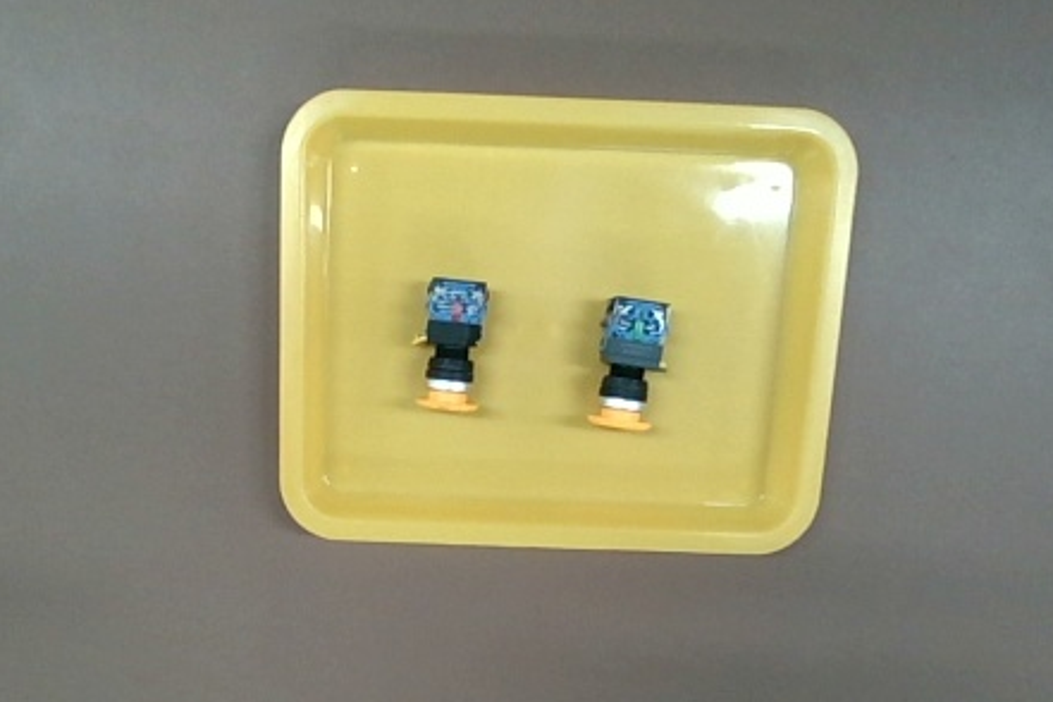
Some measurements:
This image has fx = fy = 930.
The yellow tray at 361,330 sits 22.7 inches from the camera.
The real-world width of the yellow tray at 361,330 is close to 13.2 inches.
